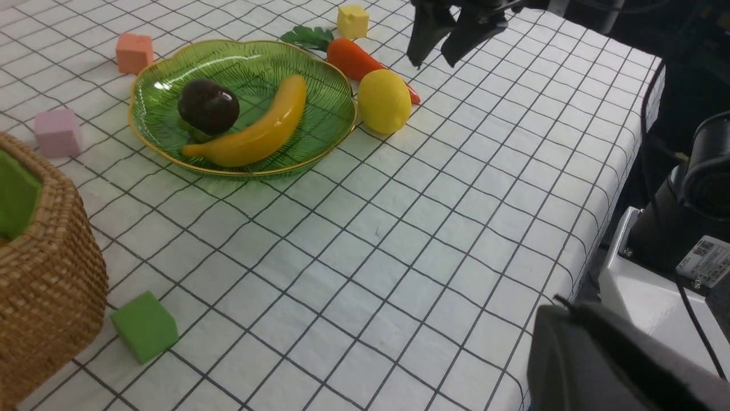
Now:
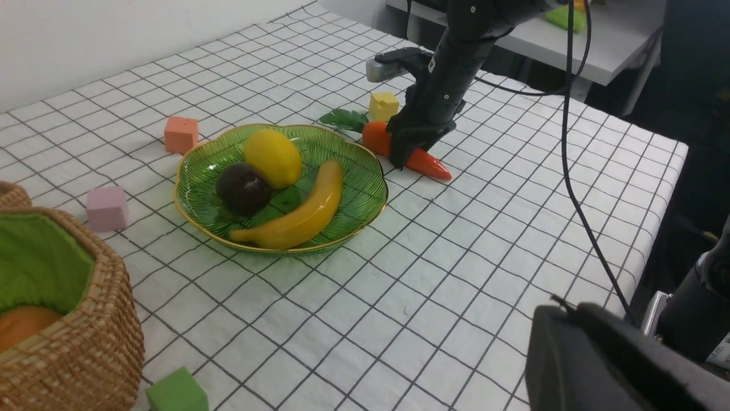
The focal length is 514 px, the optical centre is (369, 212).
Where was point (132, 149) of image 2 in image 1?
[83, 71]
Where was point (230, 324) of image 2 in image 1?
[196, 249]
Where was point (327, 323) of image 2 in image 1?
[298, 246]
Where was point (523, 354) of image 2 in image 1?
[495, 270]
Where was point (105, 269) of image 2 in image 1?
[54, 192]
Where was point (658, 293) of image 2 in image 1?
[630, 209]
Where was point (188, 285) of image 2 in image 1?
[151, 212]
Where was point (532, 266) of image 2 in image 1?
[505, 185]
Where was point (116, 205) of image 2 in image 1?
[66, 129]
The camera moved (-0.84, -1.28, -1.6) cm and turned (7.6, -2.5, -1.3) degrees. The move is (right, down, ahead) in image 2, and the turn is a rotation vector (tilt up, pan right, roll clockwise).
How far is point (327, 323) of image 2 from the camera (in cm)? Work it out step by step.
Match in image 1: (298, 246)
Lens distortion: small
Corrected for the turn = (298, 246) rotated by (-7.6, 2.5, 1.3) degrees = (318, 314)
Parallax in x = 318 - 327 = -9 px, too small to triangulate
Depth ≈ 52.4 cm
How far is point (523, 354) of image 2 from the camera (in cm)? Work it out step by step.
Match in image 1: (495, 270)
Lens distortion: small
Corrected for the turn = (495, 270) rotated by (-7.6, 2.5, 1.3) degrees = (520, 345)
Parallax in y = 345 - 354 = -9 px, too small to triangulate
Depth ≈ 52.2 cm
